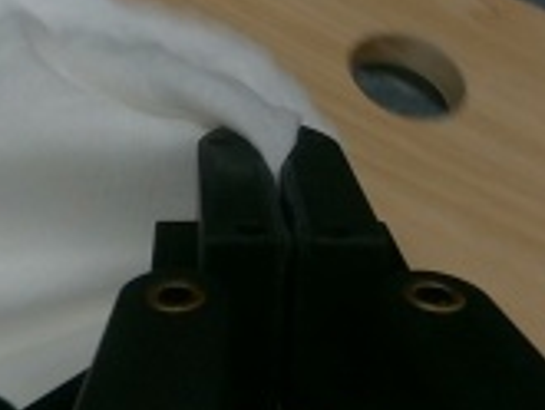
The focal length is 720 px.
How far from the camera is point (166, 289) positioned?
74 mm

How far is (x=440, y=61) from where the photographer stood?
12.04 inches

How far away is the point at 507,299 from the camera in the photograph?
0.798 ft

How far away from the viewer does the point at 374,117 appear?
27.8 cm

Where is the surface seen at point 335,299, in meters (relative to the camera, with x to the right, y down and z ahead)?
(0.007, 0.010, 0.080)

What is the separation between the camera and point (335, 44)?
29.8 centimetres

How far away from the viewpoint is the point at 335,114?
10.79 inches

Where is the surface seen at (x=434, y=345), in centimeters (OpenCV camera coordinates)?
(1.4, 1.3, 6.9)

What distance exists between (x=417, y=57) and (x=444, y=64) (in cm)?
1.1

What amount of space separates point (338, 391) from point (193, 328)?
0.91 inches

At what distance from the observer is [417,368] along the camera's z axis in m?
0.067

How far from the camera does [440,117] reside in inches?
11.27

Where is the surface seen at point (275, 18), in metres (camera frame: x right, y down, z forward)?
(0.001, -0.079, 0.299)

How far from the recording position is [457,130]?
284 mm
